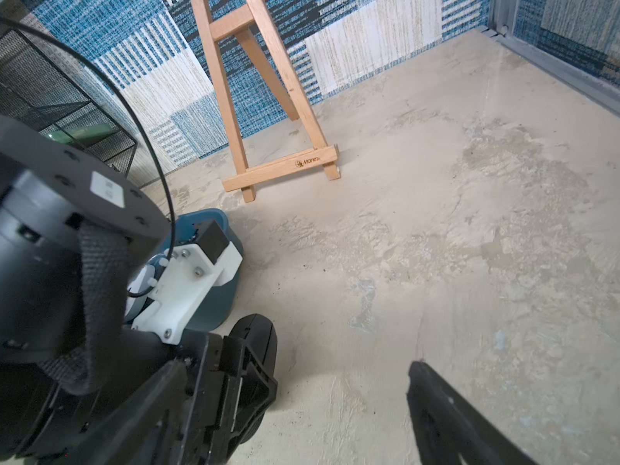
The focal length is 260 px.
Input: Is the spot at pixel (223, 423) less than 6.7 centimetres out from the lens? Reply YES or NO.
Output: NO.
Input: Checking: how far is the spot at pixel (112, 27) from my camera right now? I need it in centimetres.
Output: Approximately 46.5 centimetres.
Input: Compute the depth of the spot at pixel (343, 311) in camera coordinates. I need it in centimetres.
Output: Approximately 29.4 centimetres.
Input: Can you tell how far the spot at pixel (221, 392) is from the camera? I need it in centimetres.
Output: Approximately 16.6 centimetres.
Input: From this vantage point, how far off is the spot at pixel (108, 95)? I need it in centimetres.
Output: Approximately 54.2 centimetres.
Input: Estimate the camera's range to the spot at pixel (306, 431). I need it in centimetres.
Output: Approximately 24.3 centimetres.
Input: Camera distance of the spot at pixel (447, 127)? I need it in centimetres.
Output: Approximately 39.1 centimetres.
Input: Any idea how far the spot at pixel (112, 27) is from the spot at pixel (223, 423)? I need it in centimetres.
Output: Approximately 64.2 centimetres.
